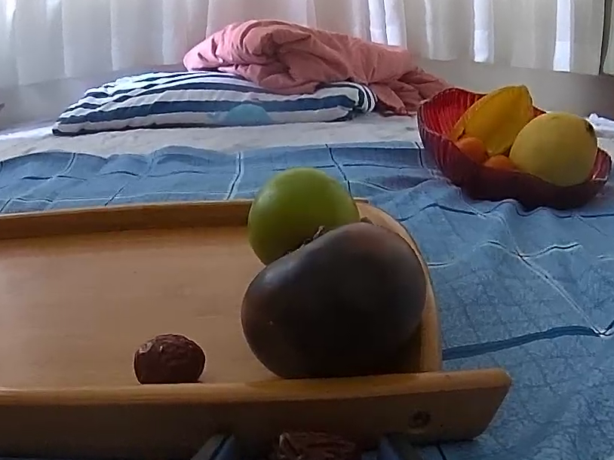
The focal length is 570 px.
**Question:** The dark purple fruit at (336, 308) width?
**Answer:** The width across the dark purple fruit at (336, 308) works out to 6.1 cm.

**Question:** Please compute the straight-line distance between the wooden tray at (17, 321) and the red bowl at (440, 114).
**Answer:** The distance separating the wooden tray at (17, 321) and the red bowl at (440, 114) is roughly 51.0 cm.

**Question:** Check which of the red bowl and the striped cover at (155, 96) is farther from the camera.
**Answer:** Comparing how far the red bowl and the striped cover at (155, 96) are from the camera, the farther is the striped cover.

